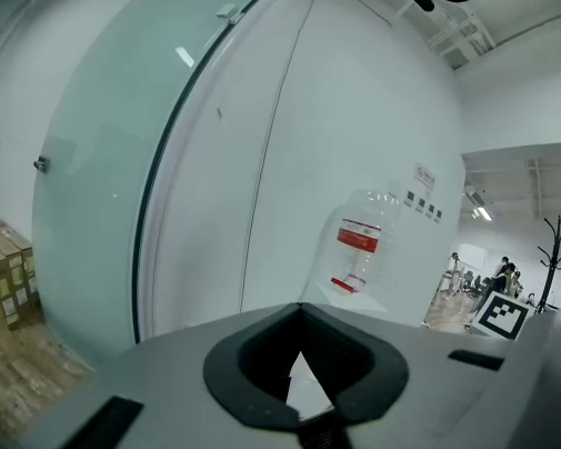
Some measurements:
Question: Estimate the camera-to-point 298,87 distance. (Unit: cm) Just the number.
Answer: 68.8

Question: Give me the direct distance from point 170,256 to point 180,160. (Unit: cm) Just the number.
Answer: 43.2

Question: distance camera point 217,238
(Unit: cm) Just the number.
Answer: 71.2

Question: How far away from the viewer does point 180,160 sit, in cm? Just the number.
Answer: 45.7

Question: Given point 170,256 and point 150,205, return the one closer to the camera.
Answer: point 150,205

